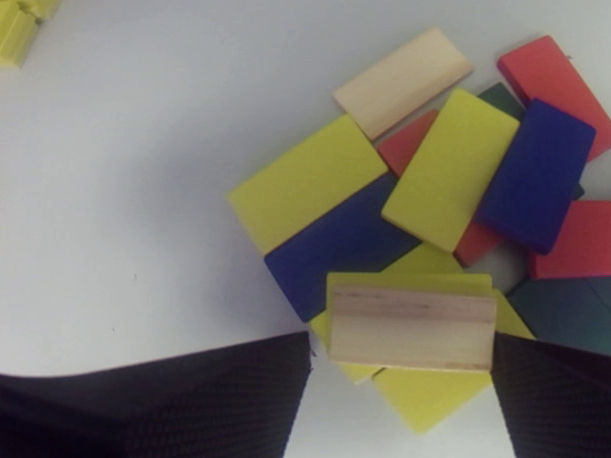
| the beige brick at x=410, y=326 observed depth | 0.11 meters. |
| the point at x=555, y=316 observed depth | 0.11 meters. |
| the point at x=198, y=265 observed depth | 0.13 meters. |
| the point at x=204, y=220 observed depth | 0.14 meters. |
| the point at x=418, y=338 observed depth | 0.11 meters. |
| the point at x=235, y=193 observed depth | 0.13 meters. |
